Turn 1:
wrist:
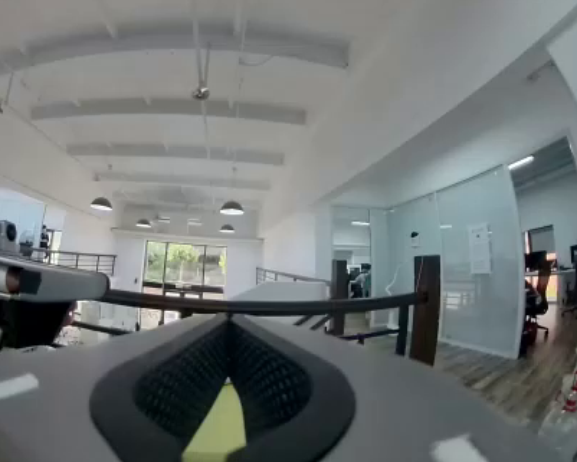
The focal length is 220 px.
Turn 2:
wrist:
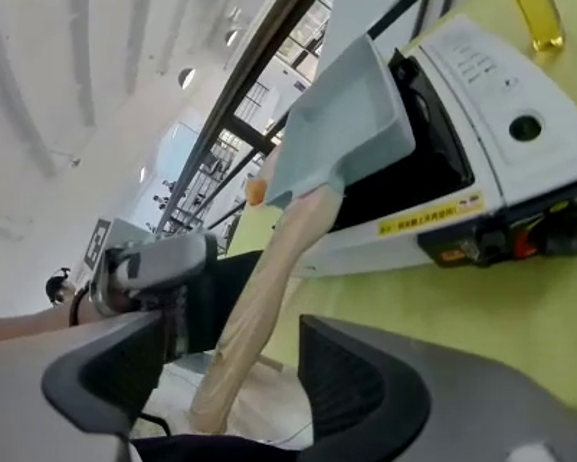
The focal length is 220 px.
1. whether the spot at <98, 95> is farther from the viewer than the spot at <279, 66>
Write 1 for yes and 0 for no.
0
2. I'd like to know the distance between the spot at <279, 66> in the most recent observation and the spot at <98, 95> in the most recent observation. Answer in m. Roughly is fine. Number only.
5.5
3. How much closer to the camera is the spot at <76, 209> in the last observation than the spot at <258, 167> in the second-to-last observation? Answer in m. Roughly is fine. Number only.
2.2
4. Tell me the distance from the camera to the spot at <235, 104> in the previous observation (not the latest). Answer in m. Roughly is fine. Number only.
3.3
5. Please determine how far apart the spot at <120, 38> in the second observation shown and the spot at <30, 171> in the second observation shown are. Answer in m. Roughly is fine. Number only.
3.0
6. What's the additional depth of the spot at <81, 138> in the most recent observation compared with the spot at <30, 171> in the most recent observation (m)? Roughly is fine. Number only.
1.1
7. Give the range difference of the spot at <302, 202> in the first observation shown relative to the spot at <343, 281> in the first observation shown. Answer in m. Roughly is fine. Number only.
1.1
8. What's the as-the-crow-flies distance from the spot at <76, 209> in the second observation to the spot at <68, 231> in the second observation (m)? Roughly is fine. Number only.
0.5
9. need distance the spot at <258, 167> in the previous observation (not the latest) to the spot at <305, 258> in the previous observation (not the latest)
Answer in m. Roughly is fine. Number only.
2.6
